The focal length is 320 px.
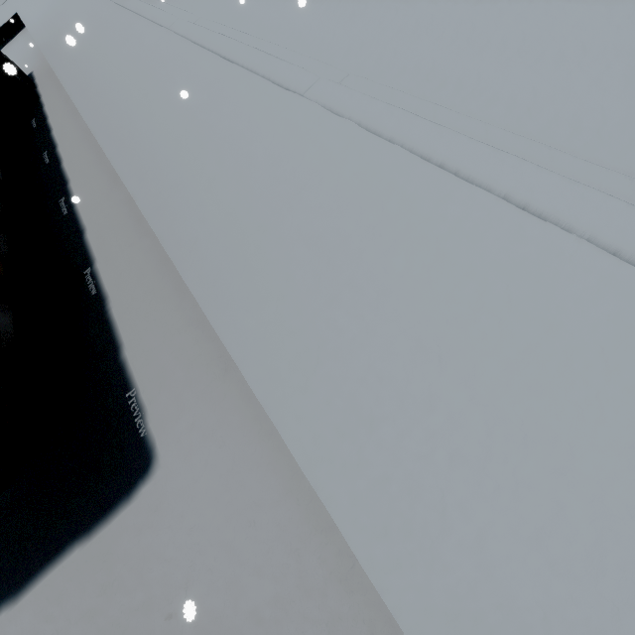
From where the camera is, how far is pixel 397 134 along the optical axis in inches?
121

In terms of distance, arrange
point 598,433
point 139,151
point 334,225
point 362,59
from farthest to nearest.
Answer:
1. point 139,151
2. point 362,59
3. point 334,225
4. point 598,433

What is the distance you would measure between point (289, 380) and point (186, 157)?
3.65 meters

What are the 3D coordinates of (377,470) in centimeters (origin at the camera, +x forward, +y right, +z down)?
(206, 39, 100)

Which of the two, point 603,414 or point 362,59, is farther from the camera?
point 362,59

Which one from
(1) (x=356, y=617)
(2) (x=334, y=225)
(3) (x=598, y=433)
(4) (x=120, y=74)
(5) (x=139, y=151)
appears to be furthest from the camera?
(4) (x=120, y=74)

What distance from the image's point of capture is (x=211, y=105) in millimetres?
4680

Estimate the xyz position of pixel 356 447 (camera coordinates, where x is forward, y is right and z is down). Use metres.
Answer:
(2.16, 0.27, 0.89)

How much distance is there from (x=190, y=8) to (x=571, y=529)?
10897 millimetres

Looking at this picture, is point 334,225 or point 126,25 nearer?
point 334,225

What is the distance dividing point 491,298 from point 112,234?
5584 mm

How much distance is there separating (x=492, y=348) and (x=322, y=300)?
51.8 inches

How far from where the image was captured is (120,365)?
3.95 m

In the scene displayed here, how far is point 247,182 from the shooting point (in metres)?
3.69

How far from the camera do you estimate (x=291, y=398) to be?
97.3 inches

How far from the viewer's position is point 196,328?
3.73 metres

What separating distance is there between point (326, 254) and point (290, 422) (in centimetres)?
148

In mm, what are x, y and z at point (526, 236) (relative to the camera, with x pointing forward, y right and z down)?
(2303, 1515, -586)

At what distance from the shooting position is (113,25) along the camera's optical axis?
8070mm

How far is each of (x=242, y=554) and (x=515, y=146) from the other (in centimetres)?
420

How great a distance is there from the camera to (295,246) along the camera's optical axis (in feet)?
9.98

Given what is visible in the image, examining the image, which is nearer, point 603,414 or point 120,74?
point 603,414

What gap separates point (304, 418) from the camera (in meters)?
2.37
